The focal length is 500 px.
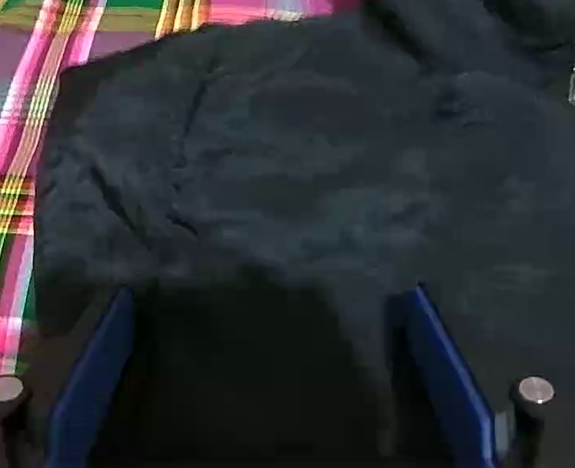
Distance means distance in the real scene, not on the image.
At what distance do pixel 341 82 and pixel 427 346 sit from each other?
8.6 centimetres

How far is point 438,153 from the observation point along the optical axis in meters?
0.144

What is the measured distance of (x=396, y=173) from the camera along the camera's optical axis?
139mm

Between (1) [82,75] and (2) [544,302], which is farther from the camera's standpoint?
(1) [82,75]

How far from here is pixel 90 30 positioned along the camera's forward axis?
24.6 centimetres

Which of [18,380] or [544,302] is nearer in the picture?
[18,380]

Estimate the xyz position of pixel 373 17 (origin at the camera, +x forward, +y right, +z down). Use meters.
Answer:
(0.232, 0.045, -0.109)

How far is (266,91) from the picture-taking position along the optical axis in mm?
142

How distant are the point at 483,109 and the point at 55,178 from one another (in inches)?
5.50

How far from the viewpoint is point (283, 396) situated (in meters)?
0.110

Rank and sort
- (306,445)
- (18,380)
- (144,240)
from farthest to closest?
(144,240)
(306,445)
(18,380)

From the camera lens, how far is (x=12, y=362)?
0.149m

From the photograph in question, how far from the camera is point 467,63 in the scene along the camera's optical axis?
0.211 metres

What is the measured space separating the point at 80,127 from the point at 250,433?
102 mm

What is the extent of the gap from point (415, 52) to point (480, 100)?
0.245 feet

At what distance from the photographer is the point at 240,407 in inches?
4.28

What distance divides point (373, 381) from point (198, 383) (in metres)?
0.040

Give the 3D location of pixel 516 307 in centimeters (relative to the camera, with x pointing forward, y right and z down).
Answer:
(12.6, 6.3, 2.2)

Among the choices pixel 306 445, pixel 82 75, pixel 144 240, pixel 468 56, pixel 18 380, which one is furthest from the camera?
pixel 468 56

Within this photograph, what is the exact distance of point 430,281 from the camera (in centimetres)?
12.6

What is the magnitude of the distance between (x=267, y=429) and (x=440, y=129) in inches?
4.00

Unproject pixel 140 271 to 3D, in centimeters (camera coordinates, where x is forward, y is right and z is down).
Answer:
(12.3, -3.7, 1.0)
